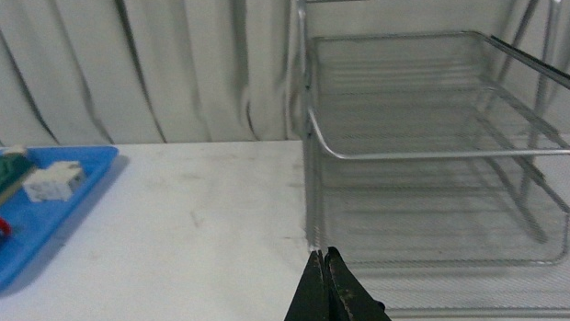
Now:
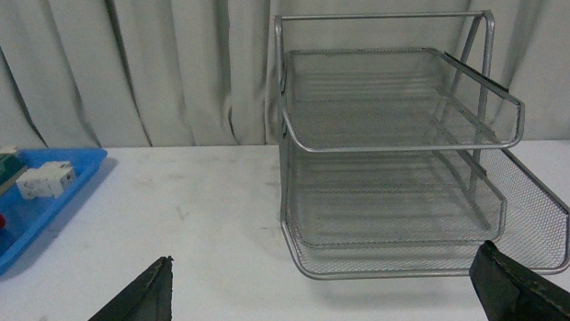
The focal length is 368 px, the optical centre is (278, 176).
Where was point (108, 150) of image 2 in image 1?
[120, 147]
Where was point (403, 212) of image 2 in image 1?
[442, 220]
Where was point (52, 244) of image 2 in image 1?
[59, 254]
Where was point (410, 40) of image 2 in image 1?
[450, 23]
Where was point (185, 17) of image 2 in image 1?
[197, 3]
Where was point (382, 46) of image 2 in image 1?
[418, 30]
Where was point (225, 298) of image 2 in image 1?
out of view
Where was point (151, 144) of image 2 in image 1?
[164, 140]
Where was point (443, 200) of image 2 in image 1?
[488, 206]
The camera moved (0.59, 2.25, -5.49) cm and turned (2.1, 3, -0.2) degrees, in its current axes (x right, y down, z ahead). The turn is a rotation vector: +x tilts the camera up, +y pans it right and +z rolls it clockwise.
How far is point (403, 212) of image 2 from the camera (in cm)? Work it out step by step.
Same point in image 1: (442, 220)
Lens distortion: small
With the camera's turn undone = (442, 220) rotated by (-2.1, -3, 0.2) degrees = (420, 233)
Disparity in y = 233 - 212 = 21 px
Pixels from centre = 233 - 176 = 57 px
Depth = (focal length * move down - pixels from centre * move ahead) / disparity = (368 * 2.25 - 57 * (-5.49)) / 21 = (828 - (-312.93)) / 21 = 1140.93 / 21 = 54.3 cm
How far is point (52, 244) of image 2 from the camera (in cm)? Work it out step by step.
Same point in image 1: (59, 254)
Lens distortion: small
With the camera's turn undone = (59, 254) rotated by (-2.1, -3, 0.2) degrees = (30, 270)
Disparity in y = 270 - 244 = 26 px
Pixels from centre = 270 - 176 = 94 px
Depth = (focal length * move down - pixels from centre * move ahead) / disparity = (368 * 2.25 - 94 * (-5.49)) / 26 = (828 - (-516.06)) / 26 = 1344.06 / 26 = 51.7 cm
